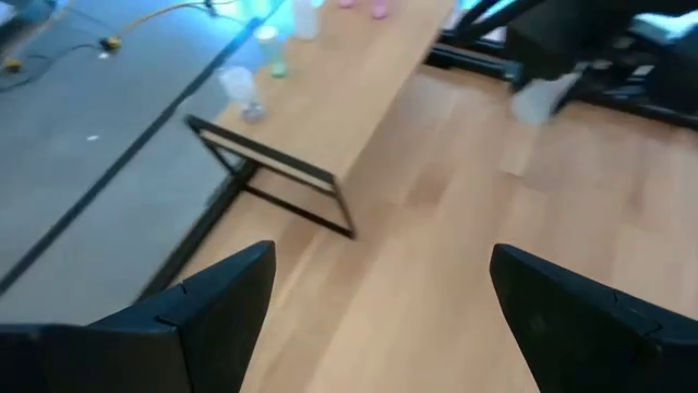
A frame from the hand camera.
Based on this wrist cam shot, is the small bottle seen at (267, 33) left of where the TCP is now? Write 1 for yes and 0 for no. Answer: 1
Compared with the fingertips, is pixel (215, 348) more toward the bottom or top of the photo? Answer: Pixel (215, 348) is nearer the bottom of the photo than the fingertips.
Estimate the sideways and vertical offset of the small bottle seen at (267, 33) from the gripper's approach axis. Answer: Move 114 mm to the left and 99 mm up.
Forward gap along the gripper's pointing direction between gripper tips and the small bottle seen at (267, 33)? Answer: 369 mm ahead.
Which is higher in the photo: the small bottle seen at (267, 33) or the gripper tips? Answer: The small bottle seen at (267, 33) is higher in the photo.
